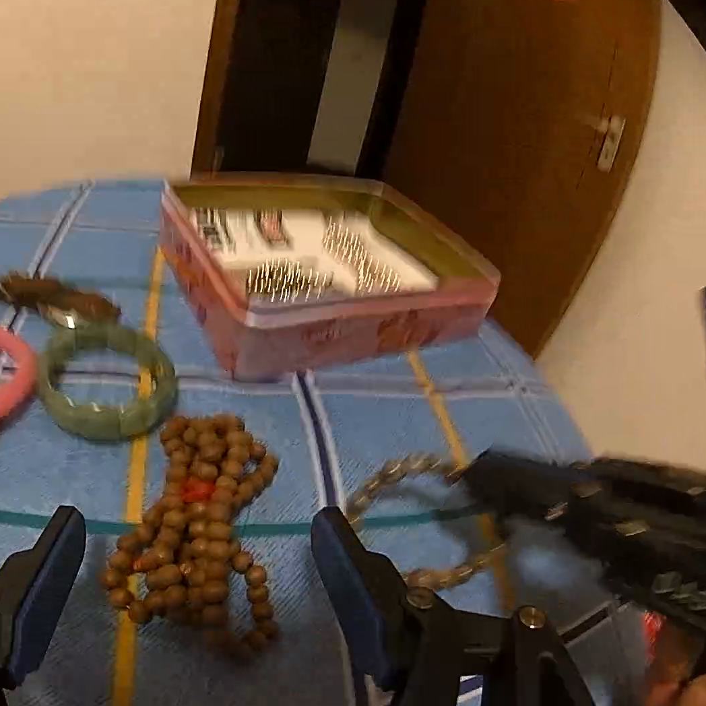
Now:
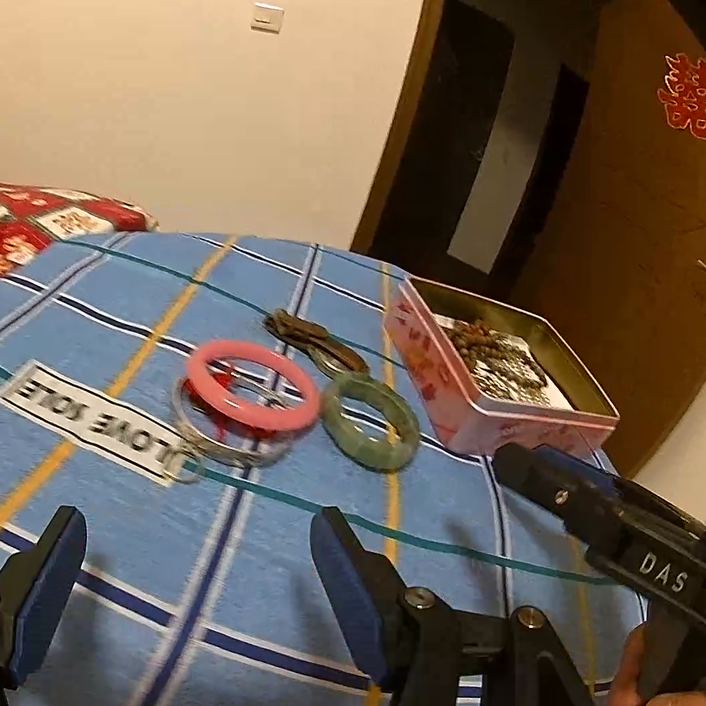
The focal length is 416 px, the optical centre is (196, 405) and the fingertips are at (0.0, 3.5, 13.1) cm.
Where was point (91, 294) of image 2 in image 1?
out of view
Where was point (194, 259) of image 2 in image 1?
out of view
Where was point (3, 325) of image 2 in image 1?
out of view
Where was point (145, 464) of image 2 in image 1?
out of view
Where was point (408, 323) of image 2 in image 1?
[172, 238]
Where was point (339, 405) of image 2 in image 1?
[48, 373]
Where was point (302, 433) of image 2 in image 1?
[10, 421]
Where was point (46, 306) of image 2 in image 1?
out of view
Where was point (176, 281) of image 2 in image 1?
out of view
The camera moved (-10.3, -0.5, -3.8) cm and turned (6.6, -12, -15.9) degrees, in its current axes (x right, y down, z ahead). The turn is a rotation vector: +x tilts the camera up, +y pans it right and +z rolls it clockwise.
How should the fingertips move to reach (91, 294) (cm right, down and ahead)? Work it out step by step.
In image 1: out of view, so can't triangulate
Estimated depth ≈ 27.1 cm
Right of the camera ≈ -7.2 cm
Down from the camera ≈ -7.7 cm
From the fingertips = (right, down, depth) − fingertips = (-7.2, -7.7, 27.1) − (0.0, 3.5, 13.1) = (-7.2, -11.2, 14.0) cm
Is that point where the fingertips would close? no
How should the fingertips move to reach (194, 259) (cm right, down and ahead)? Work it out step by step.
In image 1: out of view, so can't triangulate
Estimated depth ≈ 32.8 cm
Right of the camera ≈ -0.2 cm
Down from the camera ≈ -12.1 cm
From the fingertips = (right, down, depth) − fingertips = (-0.2, -12.1, 32.8) − (0.0, 3.5, 13.1) = (-0.2, -15.6, 19.7) cm
Is that point where the fingertips would close? no
